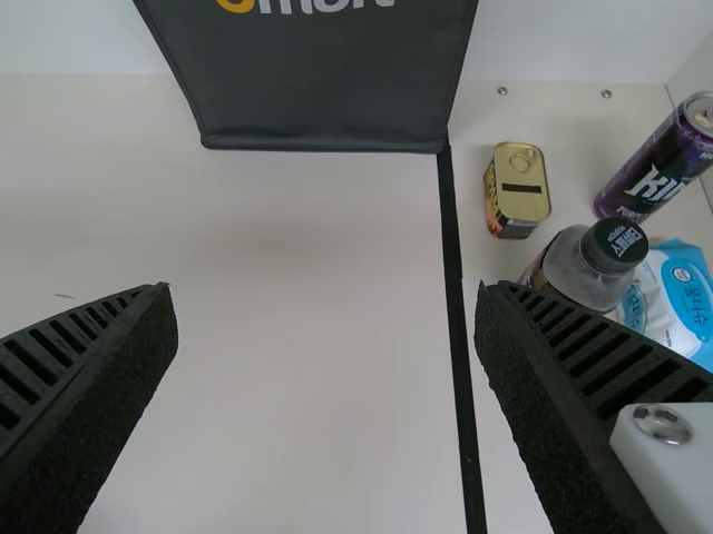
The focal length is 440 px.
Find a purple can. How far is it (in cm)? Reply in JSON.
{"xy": [657, 167], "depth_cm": 41.7}
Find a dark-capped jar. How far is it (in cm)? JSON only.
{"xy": [591, 268], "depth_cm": 31.9}
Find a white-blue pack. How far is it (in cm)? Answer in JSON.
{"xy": [677, 300], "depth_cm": 41.3}
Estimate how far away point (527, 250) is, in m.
0.490
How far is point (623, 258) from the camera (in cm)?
30.3
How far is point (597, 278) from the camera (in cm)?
32.7
